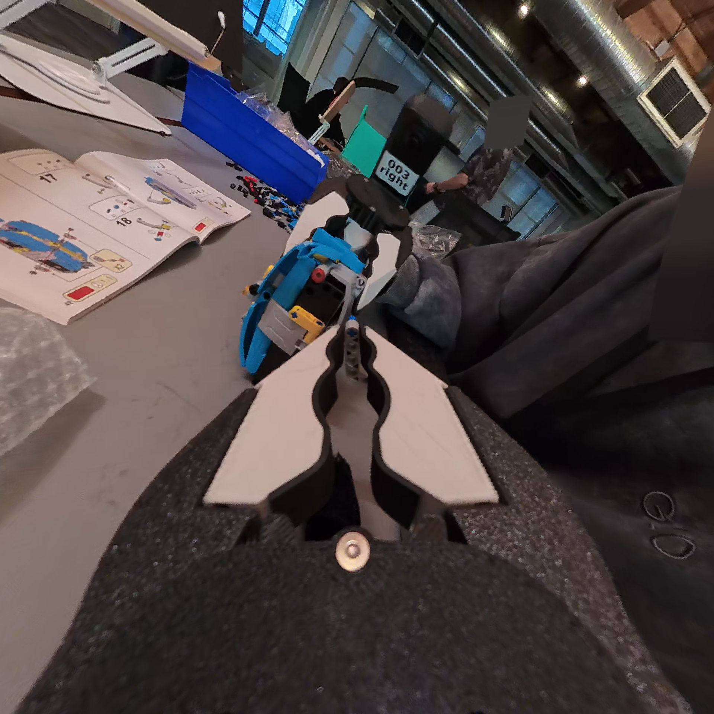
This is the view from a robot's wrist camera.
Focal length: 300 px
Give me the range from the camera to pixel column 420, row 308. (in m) 0.436 m.
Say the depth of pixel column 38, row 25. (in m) 2.335 m.
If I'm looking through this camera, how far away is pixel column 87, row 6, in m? 3.208 m.
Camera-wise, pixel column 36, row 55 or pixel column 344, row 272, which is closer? Pixel column 344, row 272.
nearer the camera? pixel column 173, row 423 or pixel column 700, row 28 Pixel column 173, row 423.
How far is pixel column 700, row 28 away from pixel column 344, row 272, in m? 5.139 m.
